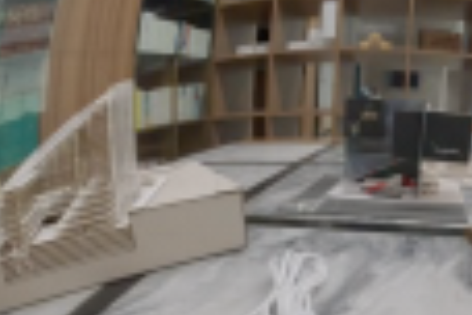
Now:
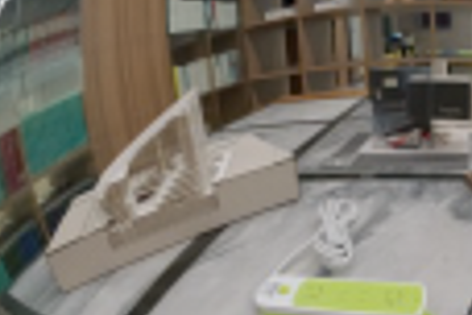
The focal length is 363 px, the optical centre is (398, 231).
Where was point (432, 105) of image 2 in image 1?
[424, 142]
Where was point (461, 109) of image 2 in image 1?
[459, 150]
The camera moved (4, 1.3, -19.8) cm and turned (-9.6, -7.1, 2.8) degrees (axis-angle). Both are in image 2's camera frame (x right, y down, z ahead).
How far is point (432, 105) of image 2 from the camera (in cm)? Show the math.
In image 1: (424, 142)
Lens distortion: too large to triangulate
Depth: about 84.6 cm
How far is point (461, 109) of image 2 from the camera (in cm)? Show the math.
In image 1: (459, 150)
Lens distortion: too large to triangulate
Depth: about 84.3 cm
